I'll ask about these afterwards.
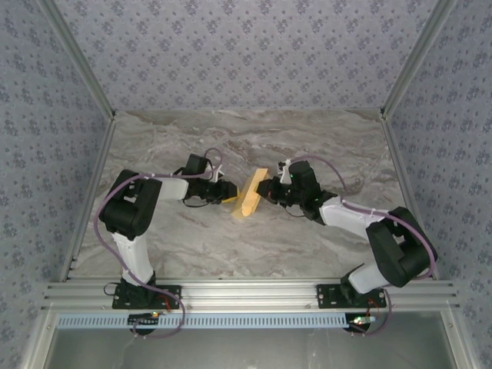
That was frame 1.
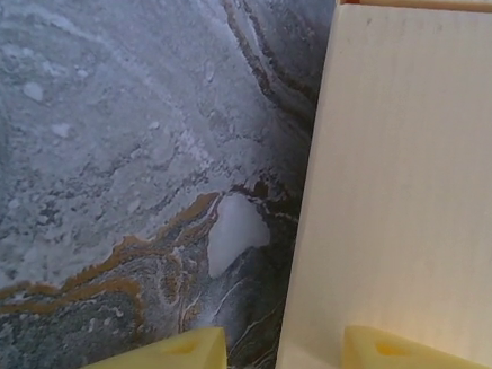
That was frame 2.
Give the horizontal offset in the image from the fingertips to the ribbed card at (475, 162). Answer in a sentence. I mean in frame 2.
My estimate is 4 centimetres right.
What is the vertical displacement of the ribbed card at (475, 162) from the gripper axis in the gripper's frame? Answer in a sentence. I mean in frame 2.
Jog 4 centimetres up.
